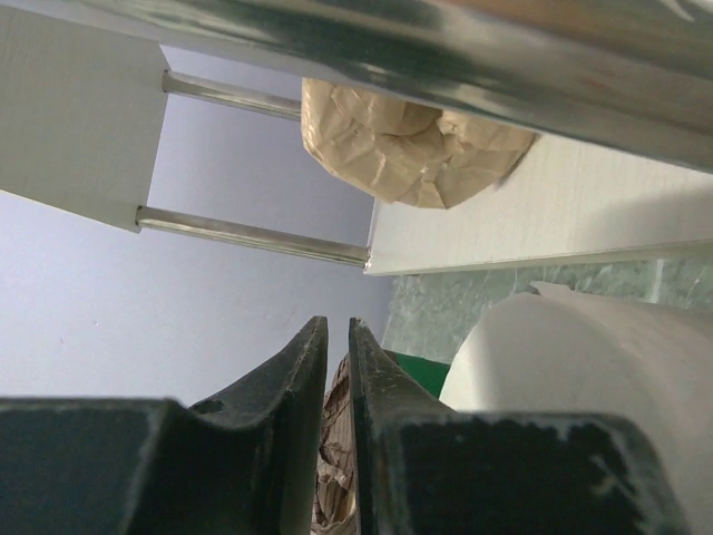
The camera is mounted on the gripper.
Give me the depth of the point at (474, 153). Roughly 0.192 m
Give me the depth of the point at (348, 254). Roughly 0.528 m
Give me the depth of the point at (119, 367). Roughly 0.618 m
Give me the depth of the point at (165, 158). Roughly 0.618 m
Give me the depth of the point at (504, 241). Roughly 0.208 m
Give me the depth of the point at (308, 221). Roughly 0.655 m
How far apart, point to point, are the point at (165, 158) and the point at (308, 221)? Roughly 0.220 m
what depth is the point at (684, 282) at Roughly 0.178 m
